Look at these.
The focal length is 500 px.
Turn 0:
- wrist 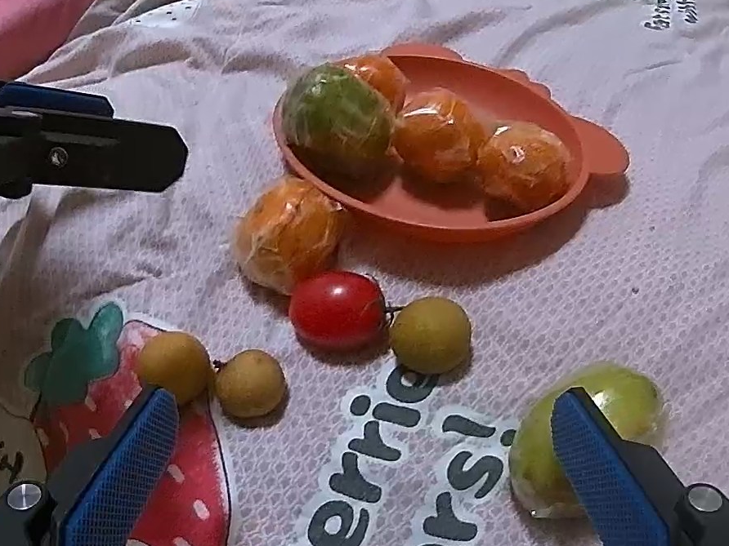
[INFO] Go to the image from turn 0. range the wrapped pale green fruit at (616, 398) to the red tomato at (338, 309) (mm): 92
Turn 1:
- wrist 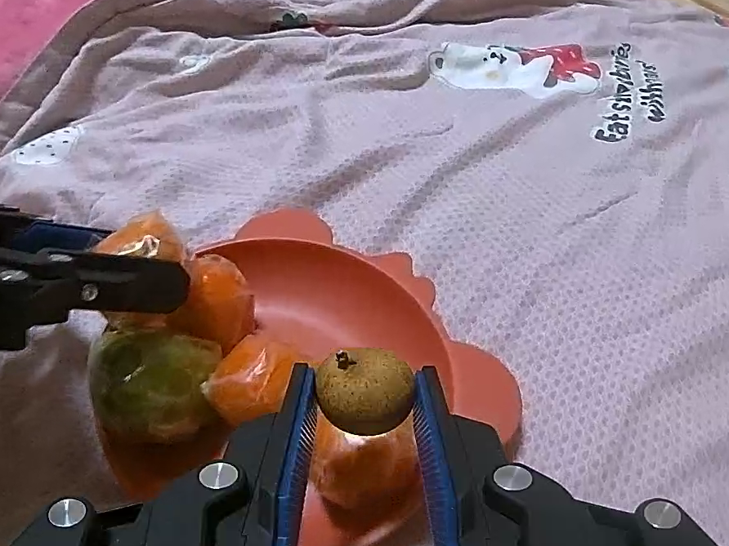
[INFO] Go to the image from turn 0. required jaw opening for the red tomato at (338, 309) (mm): 35
